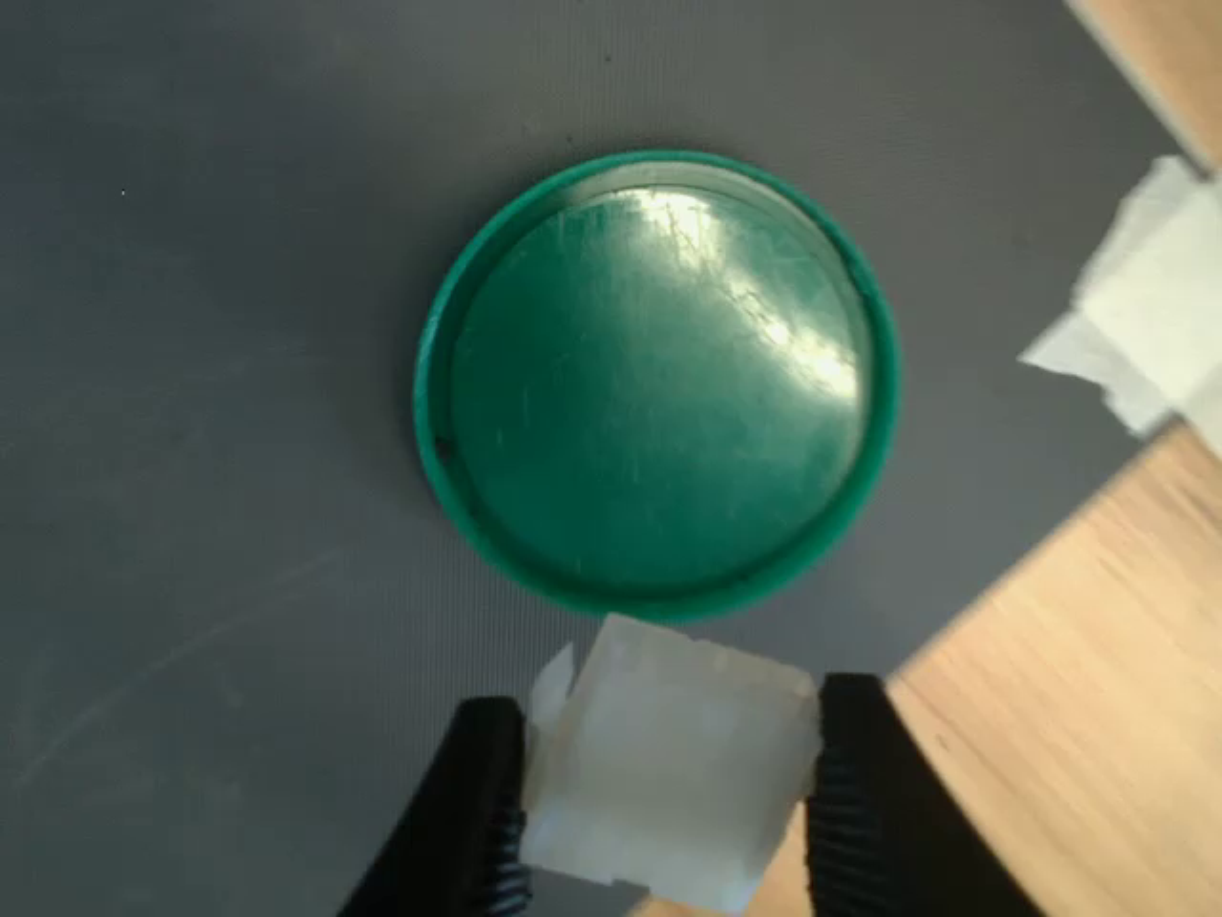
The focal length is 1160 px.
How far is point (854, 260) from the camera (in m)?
0.203
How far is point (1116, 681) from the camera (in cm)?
24.6
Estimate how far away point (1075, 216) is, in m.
0.211
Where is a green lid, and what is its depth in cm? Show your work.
Position in the image: (655, 400)
Edge pixels: (417, 384), (896, 384)
Size in the image = 896 - 417 = 479 px
Physical size: about 8.6 cm
Depth = focal length * physical size / size in the image = 1160 * 8.6 / 479 = 20.8 cm
